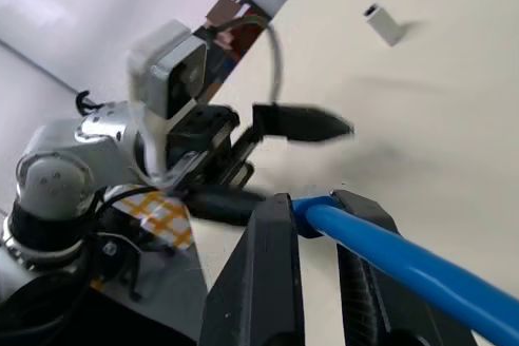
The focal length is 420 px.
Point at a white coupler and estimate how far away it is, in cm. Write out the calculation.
Location: (384, 23)
Edges: (368, 8), (399, 39)
Size in the image = √((399 - 368)² + (39 - 8)²) = 44 px
Real size ≈ 4.1 cm
Depth = focal length · real size / size in the image = 420 · 4.1 / 44 = 39.1 cm
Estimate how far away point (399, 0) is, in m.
0.422
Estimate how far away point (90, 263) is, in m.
0.377
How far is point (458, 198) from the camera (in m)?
0.239
